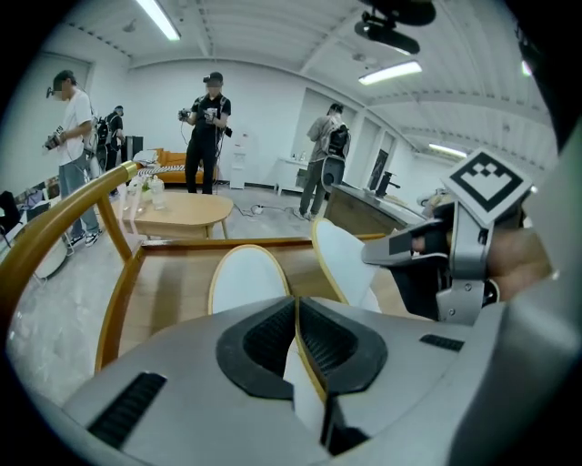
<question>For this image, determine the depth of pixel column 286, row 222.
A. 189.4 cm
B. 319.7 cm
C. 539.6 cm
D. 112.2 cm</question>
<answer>A.</answer>
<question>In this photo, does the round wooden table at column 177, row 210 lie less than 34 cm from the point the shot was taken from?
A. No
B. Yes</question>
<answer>A.</answer>
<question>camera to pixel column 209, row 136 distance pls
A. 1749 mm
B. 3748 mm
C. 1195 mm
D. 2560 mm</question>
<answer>C.</answer>
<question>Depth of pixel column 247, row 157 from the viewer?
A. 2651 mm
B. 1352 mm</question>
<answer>A.</answer>
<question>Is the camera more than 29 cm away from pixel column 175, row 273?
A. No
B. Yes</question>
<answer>A.</answer>
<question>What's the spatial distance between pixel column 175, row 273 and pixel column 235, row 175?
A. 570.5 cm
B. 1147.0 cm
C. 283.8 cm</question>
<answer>C.</answer>
